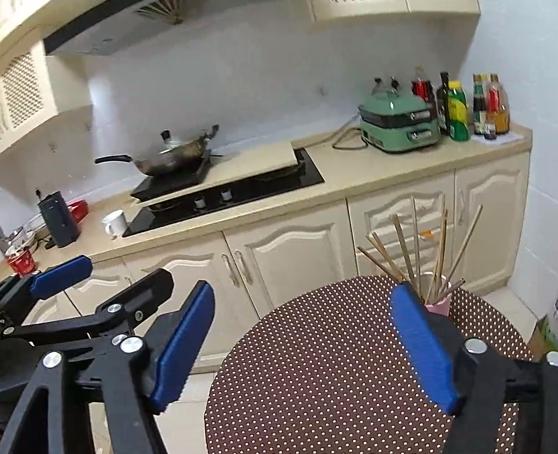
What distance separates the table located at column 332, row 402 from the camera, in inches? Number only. 16.5
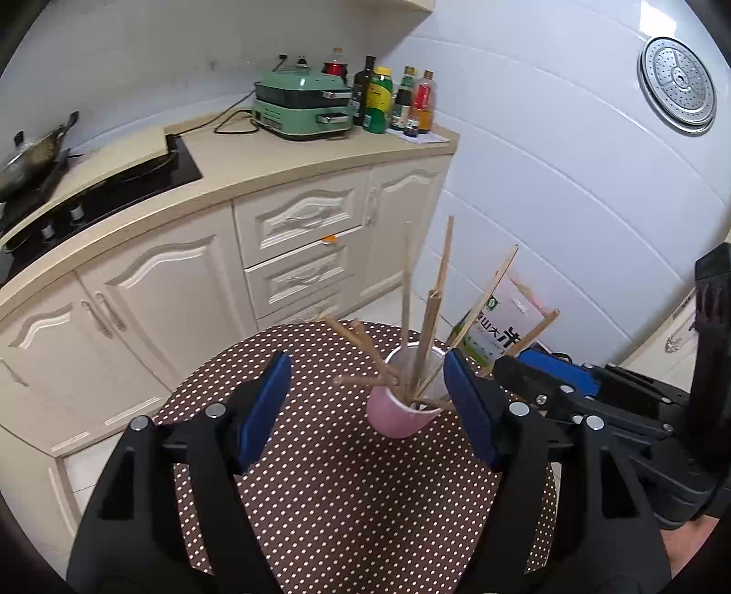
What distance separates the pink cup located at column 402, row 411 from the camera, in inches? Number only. 9.5
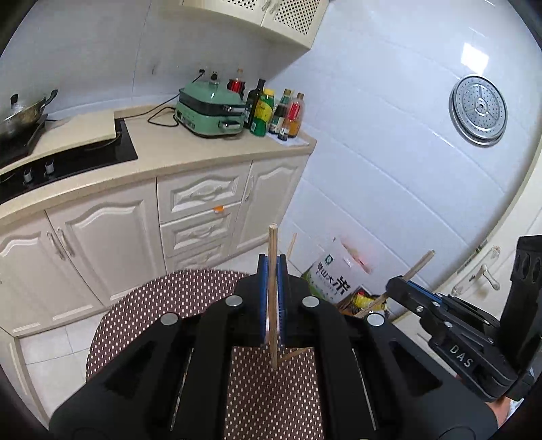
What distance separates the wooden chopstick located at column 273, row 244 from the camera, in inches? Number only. 4.7
